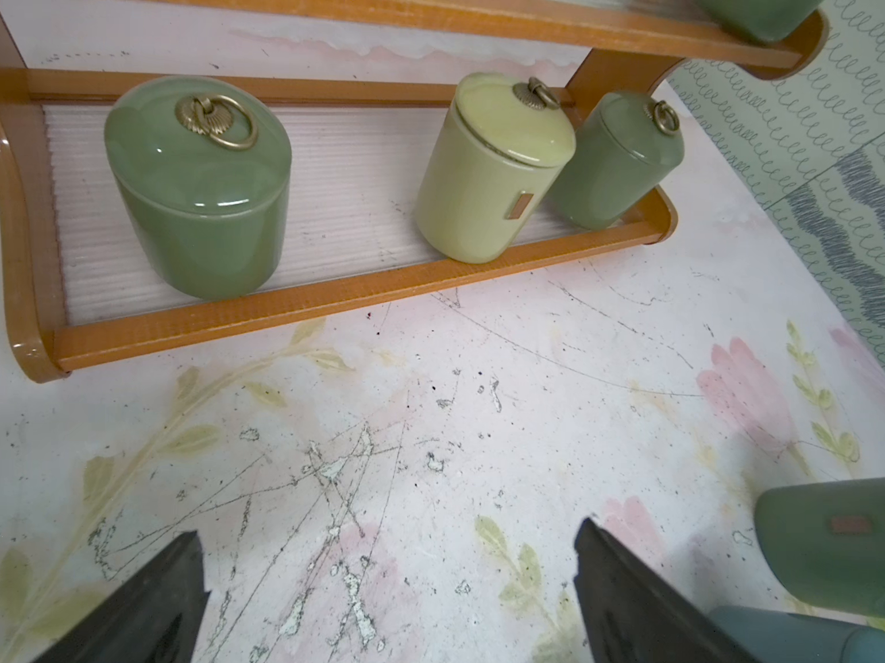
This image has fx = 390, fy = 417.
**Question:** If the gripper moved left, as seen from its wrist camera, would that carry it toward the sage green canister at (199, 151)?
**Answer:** Yes.

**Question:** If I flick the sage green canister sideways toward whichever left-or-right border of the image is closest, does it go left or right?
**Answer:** Left.

